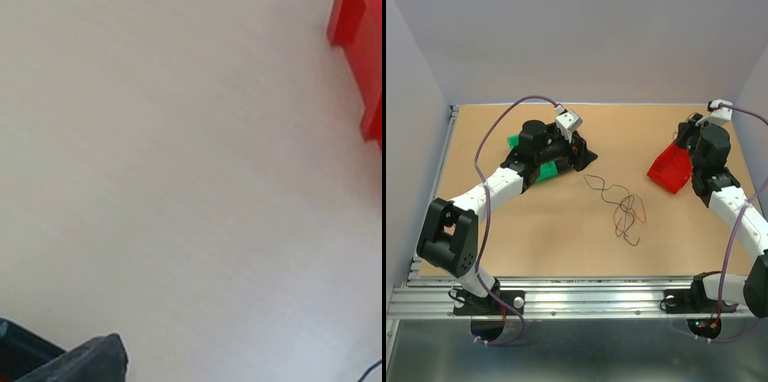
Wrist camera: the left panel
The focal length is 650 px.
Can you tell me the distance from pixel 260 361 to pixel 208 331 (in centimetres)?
3.4

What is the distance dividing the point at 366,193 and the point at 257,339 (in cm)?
12.7

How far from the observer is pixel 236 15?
1.660 ft

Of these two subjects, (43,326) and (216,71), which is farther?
(216,71)

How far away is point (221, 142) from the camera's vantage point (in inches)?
17.26

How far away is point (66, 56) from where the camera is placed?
0.48 metres

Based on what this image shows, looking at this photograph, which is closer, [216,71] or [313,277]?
[313,277]

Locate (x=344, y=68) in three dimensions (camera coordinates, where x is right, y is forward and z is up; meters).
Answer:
(0.113, 0.477, 0.090)

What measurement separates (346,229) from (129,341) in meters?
0.15

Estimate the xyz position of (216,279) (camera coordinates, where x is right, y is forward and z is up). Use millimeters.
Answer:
(15, 381, -52)

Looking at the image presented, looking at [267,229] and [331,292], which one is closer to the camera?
[331,292]

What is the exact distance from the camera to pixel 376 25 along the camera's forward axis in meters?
0.39

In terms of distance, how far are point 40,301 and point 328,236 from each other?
17.4 centimetres

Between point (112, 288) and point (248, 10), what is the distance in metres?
0.25

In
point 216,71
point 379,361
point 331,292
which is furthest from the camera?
point 216,71

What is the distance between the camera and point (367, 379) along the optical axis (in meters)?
0.34

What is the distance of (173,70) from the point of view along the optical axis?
0.47 metres

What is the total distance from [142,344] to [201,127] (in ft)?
0.52

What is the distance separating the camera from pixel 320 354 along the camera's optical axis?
0.35 metres

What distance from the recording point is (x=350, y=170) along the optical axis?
42.5 centimetres

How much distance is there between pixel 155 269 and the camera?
1.265 feet

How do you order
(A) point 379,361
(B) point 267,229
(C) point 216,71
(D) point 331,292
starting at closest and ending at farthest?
(A) point 379,361 → (D) point 331,292 → (B) point 267,229 → (C) point 216,71

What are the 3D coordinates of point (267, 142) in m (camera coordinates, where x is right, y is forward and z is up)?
(0.052, 0.438, 0.032)
